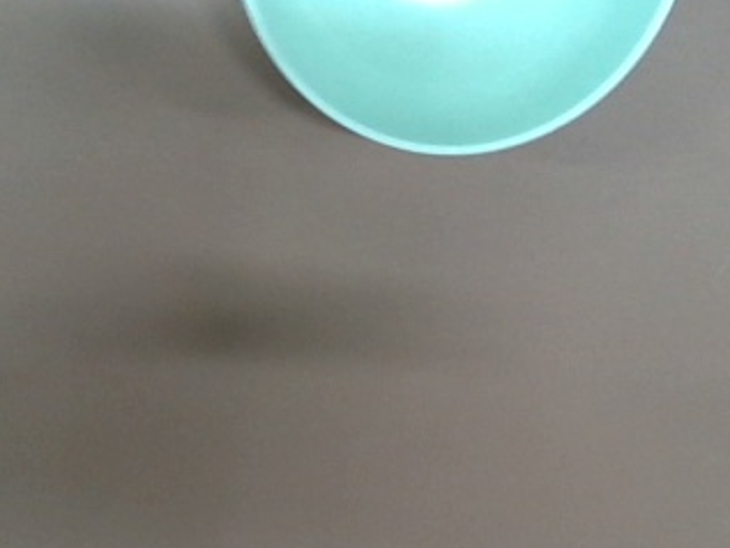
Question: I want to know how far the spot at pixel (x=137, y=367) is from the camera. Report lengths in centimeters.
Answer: Around 35.5 cm

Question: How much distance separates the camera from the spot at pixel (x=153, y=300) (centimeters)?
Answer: Around 34.6 cm

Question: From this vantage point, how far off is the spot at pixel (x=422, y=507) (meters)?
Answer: Around 0.396 m

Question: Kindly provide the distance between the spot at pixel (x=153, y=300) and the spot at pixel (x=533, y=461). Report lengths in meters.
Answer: Around 0.179 m

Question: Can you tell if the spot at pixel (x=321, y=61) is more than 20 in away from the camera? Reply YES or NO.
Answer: NO

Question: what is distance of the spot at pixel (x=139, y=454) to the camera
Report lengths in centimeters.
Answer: Around 36.9 cm

